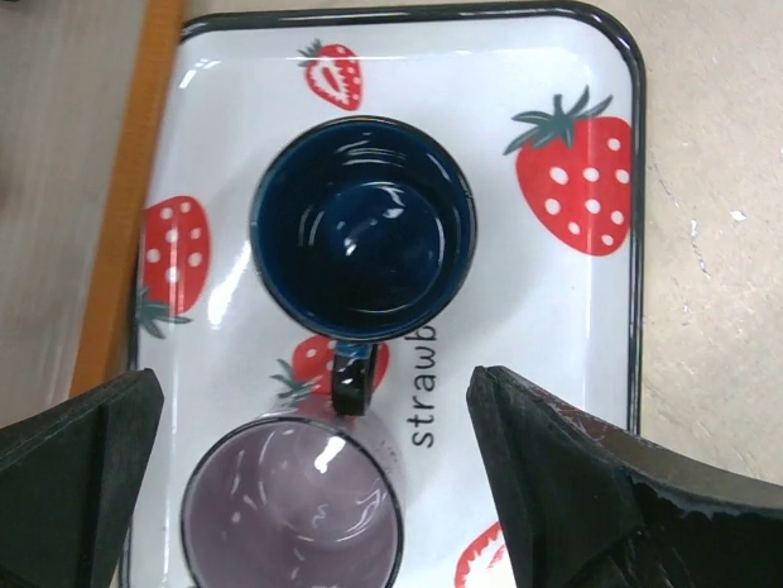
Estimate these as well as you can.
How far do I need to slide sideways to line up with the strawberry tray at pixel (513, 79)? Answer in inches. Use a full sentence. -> The off-center distance of the strawberry tray at pixel (513, 79) from the gripper centerline is 3.8 in to the right.
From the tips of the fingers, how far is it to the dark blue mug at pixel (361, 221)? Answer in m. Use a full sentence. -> From the fingertips, the distance to the dark blue mug at pixel (361, 221) comes to 0.150 m.
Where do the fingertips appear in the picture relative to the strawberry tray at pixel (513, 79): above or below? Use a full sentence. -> In the picture, the fingertips are below the strawberry tray at pixel (513, 79).
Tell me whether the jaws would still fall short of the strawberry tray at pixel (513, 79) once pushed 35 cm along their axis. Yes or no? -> no
